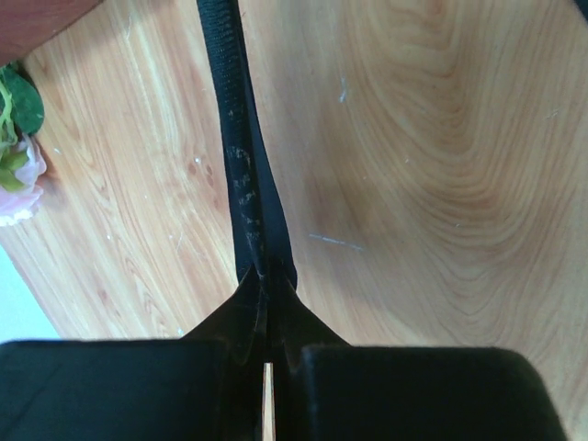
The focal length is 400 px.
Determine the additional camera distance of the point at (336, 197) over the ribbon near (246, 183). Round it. roughly 0.04 metres
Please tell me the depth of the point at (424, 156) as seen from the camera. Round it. roughly 0.11 metres
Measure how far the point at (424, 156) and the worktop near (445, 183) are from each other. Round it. roughly 0.01 metres
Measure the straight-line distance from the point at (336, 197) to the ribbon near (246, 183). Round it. roughly 0.05 metres
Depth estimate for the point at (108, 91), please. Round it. roughly 0.18 metres
